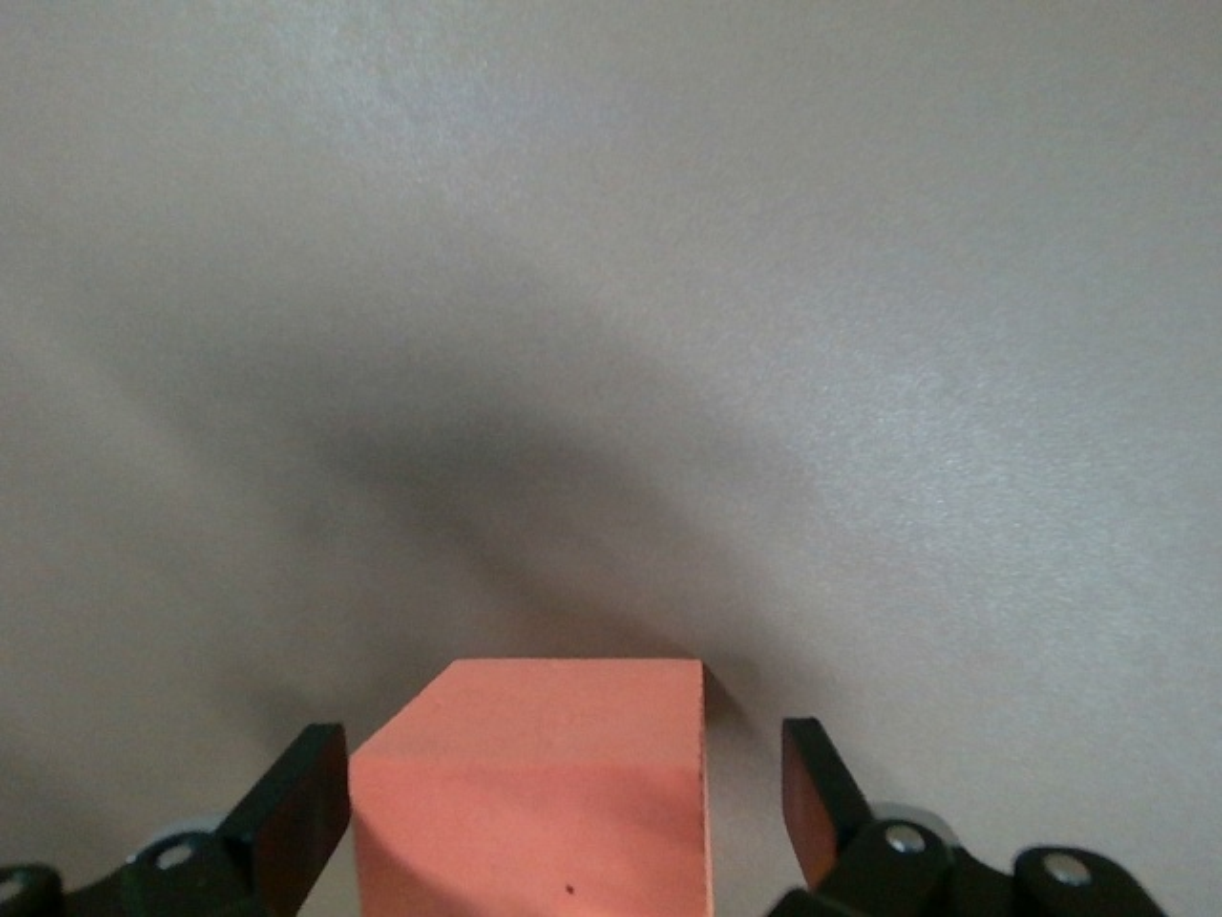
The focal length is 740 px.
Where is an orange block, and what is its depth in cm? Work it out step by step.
Location: (531, 788)
Edge pixels: (352, 788), (703, 788)
Span in the image = 703 - 352 = 351 px
Physical span ≈ 5.8 cm
Depth = focal length × physical span / span in the image = 740 × 5.8 / 351 = 12.2 cm
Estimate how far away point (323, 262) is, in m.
0.18
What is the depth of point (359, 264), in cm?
18.2
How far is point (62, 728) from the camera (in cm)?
19.7
